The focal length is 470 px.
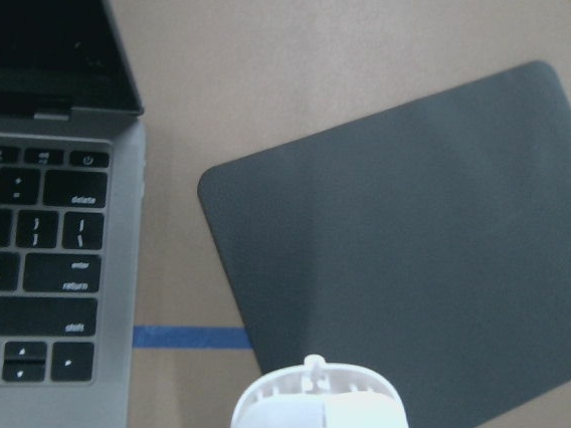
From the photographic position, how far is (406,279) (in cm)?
23.8

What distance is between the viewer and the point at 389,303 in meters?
0.23

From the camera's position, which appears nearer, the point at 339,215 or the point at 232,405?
the point at 232,405

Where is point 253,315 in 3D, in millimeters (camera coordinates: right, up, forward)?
(-15, -49, 223)

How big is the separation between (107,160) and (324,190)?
106 mm

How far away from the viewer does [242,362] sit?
0.717ft

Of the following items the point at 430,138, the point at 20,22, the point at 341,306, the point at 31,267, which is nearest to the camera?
the point at 20,22

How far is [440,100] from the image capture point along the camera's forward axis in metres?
0.26

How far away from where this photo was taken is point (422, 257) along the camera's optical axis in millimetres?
242

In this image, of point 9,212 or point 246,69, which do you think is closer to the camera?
point 9,212

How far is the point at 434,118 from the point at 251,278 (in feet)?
0.43

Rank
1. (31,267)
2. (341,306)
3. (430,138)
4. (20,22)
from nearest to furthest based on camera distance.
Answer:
(20,22) → (31,267) → (341,306) → (430,138)

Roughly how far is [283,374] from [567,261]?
188 millimetres

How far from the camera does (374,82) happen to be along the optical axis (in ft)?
0.83

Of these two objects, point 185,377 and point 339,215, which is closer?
point 185,377

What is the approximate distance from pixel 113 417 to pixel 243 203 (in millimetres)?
113

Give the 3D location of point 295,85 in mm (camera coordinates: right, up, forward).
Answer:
(5, 67, 247)

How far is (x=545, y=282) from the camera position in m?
0.25

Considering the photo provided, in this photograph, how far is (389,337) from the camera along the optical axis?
0.760 feet

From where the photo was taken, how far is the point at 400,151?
0.25 metres

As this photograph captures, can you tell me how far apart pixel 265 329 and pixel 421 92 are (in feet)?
0.50

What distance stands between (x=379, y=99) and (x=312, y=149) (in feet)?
0.16

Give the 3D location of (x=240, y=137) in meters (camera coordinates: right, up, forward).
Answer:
(-0.023, 0.039, 0.238)
